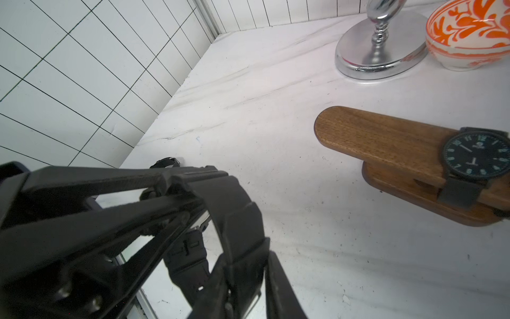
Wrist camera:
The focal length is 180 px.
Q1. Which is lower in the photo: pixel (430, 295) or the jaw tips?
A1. Pixel (430, 295).

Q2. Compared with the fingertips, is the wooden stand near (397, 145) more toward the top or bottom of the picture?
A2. Top.

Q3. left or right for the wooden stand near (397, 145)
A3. Right.

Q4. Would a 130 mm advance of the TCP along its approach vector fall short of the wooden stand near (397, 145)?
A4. Yep.

